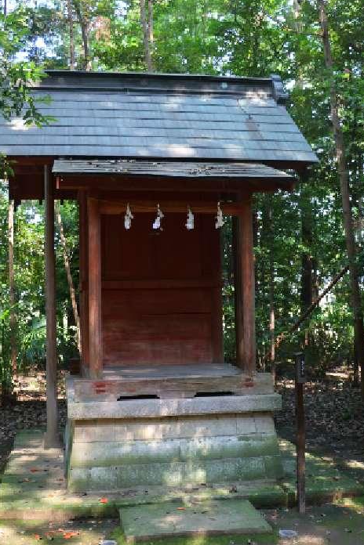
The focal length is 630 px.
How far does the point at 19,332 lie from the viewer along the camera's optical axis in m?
13.9

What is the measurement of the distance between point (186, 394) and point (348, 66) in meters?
9.18

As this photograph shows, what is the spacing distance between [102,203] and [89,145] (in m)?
0.91

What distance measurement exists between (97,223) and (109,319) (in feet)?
6.40

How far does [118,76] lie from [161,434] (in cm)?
497

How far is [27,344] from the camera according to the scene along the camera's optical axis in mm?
14028

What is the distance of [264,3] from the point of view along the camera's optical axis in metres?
13.8

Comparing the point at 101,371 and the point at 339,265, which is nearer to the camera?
the point at 101,371

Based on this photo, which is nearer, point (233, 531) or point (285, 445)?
point (233, 531)

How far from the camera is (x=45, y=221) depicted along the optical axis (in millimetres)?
8258

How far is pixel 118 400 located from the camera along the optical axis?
6848 mm

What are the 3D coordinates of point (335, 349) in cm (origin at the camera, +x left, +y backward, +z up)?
(-365, -1502, -184)

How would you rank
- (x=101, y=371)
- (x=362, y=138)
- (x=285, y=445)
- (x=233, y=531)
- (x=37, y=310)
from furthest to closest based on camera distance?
(x=37, y=310)
(x=362, y=138)
(x=285, y=445)
(x=101, y=371)
(x=233, y=531)

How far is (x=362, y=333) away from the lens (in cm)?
1111

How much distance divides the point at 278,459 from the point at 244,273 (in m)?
2.08

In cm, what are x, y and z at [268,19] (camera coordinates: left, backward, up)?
(-206, -1478, 604)

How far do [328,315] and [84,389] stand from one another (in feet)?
29.4

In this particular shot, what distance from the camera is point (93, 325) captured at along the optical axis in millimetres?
6953

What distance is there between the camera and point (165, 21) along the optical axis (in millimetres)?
19262

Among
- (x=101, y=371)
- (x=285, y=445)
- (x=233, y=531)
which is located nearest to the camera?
(x=233, y=531)

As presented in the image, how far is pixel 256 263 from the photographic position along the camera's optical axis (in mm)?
13687

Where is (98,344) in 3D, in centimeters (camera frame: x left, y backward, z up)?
(93, -695, -79)

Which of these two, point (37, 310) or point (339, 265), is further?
point (37, 310)
